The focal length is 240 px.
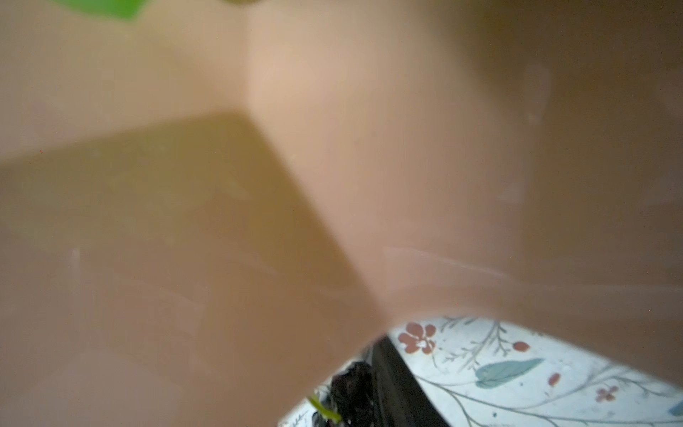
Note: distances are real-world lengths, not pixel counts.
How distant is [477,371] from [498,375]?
1.1cm

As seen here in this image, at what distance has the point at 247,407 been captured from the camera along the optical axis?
3.0cm

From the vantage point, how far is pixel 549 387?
0.122m

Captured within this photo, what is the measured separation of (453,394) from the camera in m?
0.123

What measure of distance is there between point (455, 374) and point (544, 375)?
4.5 cm

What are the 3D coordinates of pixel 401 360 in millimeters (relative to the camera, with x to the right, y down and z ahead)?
(23, 45, 75)

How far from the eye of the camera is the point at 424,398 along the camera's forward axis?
0.062m

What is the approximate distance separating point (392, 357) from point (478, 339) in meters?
0.062

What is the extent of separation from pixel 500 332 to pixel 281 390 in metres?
0.119

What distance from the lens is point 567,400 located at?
0.125 metres

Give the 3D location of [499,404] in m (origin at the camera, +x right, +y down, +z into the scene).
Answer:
(0.090, 0.097, 0.126)

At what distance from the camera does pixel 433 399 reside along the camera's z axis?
0.409ft

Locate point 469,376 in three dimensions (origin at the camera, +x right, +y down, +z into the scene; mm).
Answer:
(70, 78, 119)

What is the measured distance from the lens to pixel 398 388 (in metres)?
0.065

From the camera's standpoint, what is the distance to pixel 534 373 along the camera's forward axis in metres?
0.118

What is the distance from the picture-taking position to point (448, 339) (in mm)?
111
